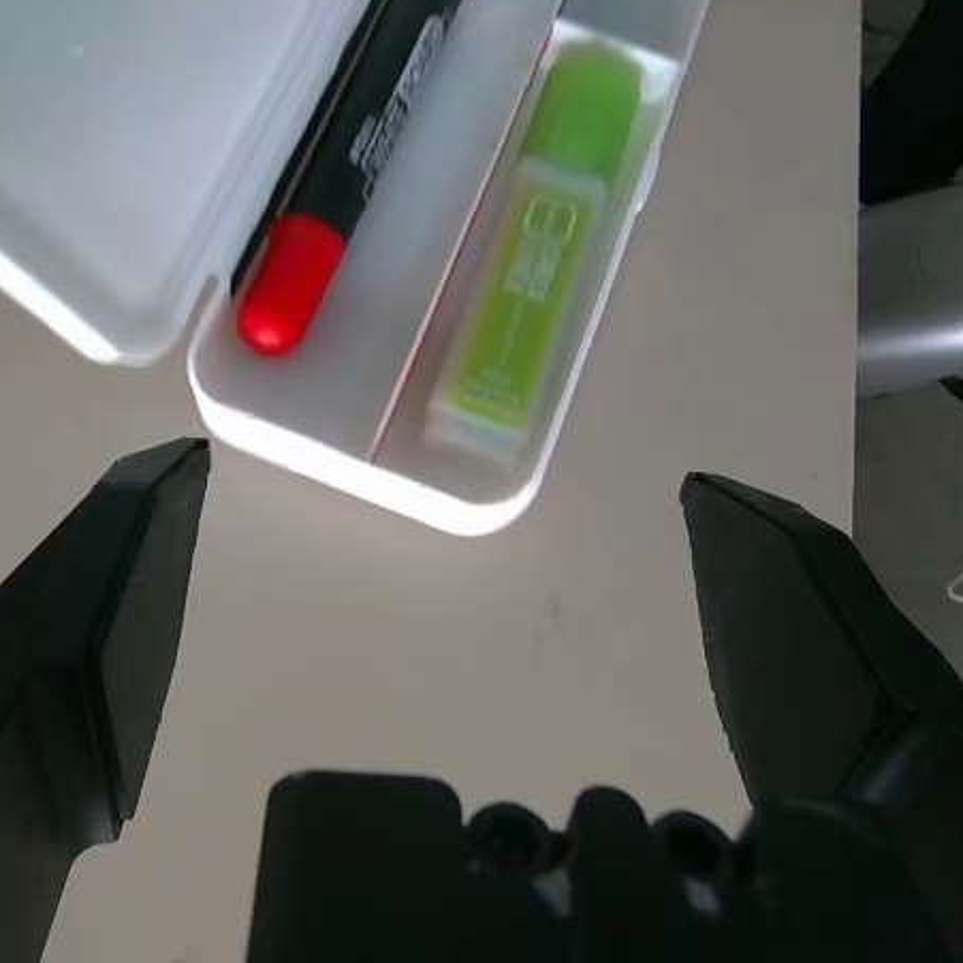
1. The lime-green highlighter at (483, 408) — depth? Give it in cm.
Along the camera's viewing axis, the lime-green highlighter at (483, 408) is 19.4 centimeters out.
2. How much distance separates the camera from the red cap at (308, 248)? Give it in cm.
The red cap at (308, 248) sits 20.0 centimeters from the camera.
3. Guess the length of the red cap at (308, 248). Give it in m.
Along its longest axis, the red cap at (308, 248) measures 0.035 meters.
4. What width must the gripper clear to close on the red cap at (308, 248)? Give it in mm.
The red cap at (308, 248) is roughly 16 millimeters across.
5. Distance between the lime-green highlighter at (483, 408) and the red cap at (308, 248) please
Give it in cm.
The actual distance between the lime-green highlighter at (483, 408) and the red cap at (308, 248) is close to 5.6 centimeters.
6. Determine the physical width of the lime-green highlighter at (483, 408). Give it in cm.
Edge to edge, the lime-green highlighter at (483, 408) spans 2.2 centimeters.
